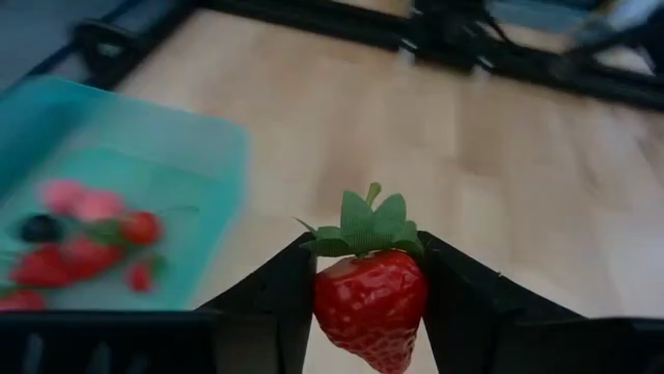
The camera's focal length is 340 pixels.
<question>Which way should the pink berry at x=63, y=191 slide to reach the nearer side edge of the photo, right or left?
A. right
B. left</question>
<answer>B.</answer>
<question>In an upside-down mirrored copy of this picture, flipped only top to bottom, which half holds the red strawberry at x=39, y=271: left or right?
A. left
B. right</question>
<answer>A.</answer>
